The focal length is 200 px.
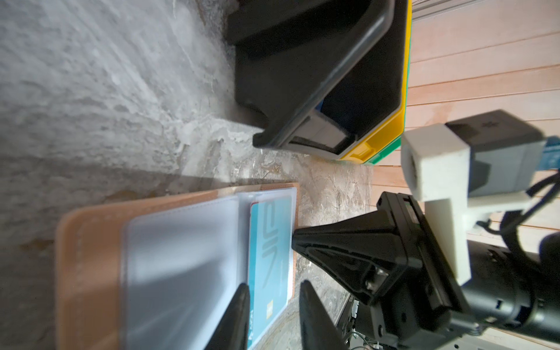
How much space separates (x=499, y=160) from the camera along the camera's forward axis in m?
0.085

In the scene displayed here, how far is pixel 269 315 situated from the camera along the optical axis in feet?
0.470

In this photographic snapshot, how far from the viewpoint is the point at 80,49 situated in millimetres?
62

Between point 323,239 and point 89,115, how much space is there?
0.151m

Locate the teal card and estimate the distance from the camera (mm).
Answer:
(270,257), 141 mm

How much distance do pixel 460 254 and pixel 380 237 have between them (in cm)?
4.3

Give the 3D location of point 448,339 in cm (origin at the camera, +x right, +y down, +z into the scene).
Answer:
(10.4, 8.7, 11.6)

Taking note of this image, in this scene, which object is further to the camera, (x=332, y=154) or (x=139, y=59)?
(x=332, y=154)

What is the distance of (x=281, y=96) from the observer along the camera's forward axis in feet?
0.317

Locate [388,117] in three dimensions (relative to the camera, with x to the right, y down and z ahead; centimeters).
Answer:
(9.5, -4.9, 16.3)

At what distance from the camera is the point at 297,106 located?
0.271ft

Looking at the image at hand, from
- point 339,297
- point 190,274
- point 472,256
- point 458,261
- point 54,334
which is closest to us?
point 54,334

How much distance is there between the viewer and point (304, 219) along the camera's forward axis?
21.3 cm

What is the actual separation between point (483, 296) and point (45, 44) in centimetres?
24.8

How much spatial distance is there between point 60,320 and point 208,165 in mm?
71

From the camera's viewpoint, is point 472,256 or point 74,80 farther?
point 472,256

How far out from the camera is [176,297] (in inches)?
3.36

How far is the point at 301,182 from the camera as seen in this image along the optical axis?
0.200 meters
